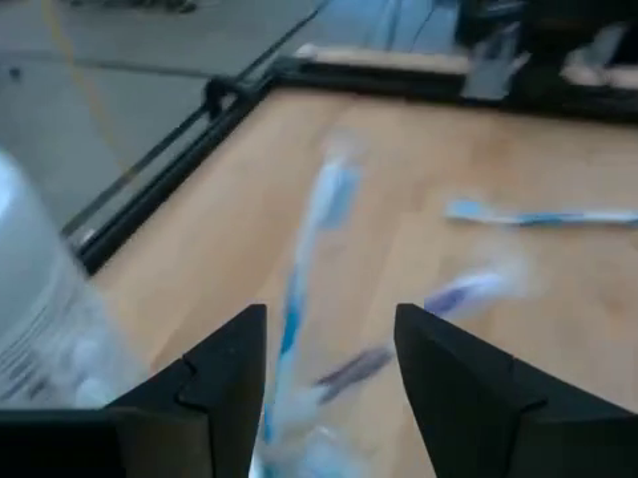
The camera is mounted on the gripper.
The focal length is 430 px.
[request] how far is the hand from the plastic-wrapped toothbrush at pixel (464, 210) at the finger tips
Answer in centimetres.
[reply] 36 centimeters
